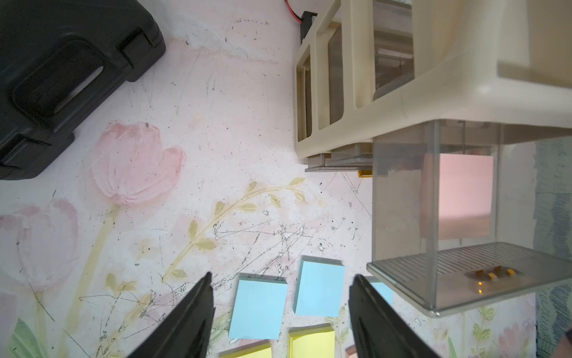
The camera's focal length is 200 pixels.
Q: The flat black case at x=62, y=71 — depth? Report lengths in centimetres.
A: 22.4
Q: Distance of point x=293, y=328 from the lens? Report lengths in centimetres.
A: 32.1
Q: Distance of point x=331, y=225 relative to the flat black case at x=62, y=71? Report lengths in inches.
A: 15.8
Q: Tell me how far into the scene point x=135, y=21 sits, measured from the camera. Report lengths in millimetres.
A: 224
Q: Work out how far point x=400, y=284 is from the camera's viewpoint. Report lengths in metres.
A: 0.150
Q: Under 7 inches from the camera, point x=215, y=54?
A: no
